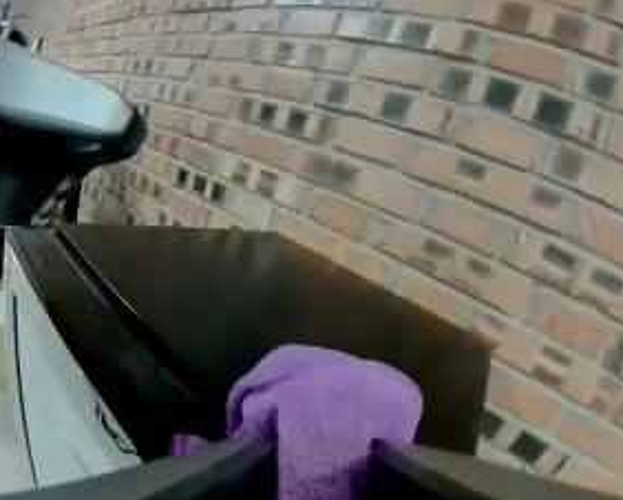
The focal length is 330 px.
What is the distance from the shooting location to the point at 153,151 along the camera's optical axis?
812 millimetres

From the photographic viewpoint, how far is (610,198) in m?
0.327

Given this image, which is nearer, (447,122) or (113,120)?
(113,120)

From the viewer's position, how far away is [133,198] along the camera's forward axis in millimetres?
872

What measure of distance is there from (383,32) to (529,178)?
31.8 centimetres

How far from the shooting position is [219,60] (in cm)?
67.2

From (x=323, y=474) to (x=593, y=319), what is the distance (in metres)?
0.431

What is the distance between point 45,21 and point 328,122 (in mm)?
2354

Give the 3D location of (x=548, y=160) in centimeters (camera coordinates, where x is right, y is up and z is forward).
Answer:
(30.3, 11.8, 36.7)

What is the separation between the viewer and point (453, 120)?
430 mm

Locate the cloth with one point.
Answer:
[328,421]

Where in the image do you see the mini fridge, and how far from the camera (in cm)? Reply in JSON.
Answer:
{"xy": [246, 286], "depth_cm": 33.0}

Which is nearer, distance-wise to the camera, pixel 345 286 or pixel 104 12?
pixel 345 286

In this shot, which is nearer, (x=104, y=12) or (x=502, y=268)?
(x=502, y=268)

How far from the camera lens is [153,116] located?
2.664ft

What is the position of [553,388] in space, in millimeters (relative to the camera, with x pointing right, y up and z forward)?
(325, -182, 365)

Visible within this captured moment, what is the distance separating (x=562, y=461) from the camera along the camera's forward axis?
0.350 m

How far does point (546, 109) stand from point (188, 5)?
851 mm

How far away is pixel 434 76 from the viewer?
17.37 inches
